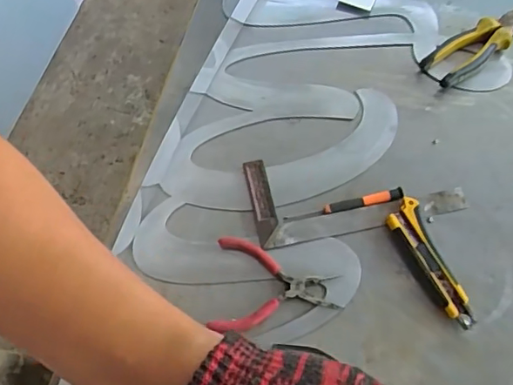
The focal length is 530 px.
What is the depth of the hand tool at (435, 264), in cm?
59.4
